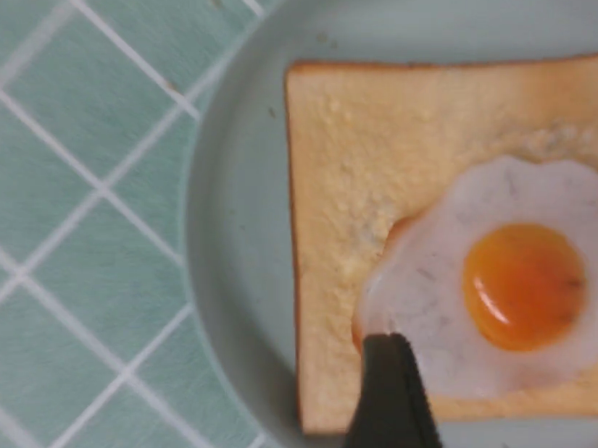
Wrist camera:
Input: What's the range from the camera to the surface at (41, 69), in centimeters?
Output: I'd estimate 21.8 centimeters.
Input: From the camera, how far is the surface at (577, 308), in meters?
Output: The surface at (577, 308) sits about 0.184 meters away.
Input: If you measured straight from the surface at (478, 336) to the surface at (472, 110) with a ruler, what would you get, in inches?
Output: approx 2.5 inches
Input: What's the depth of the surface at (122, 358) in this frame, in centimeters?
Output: 22.0 centimeters from the camera.
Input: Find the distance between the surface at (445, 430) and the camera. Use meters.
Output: The surface at (445, 430) sits about 0.219 meters away.
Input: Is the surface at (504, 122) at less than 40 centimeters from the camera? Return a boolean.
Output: True
